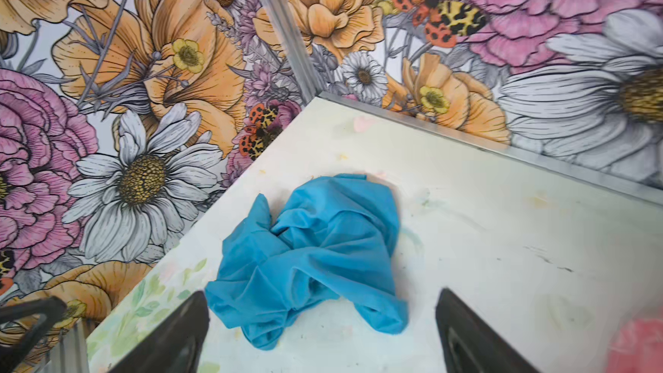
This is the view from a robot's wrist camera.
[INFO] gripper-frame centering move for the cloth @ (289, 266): 3.6 centimeters left, 16.0 centimeters down.
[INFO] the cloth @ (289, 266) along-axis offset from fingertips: 16.0 centimeters.
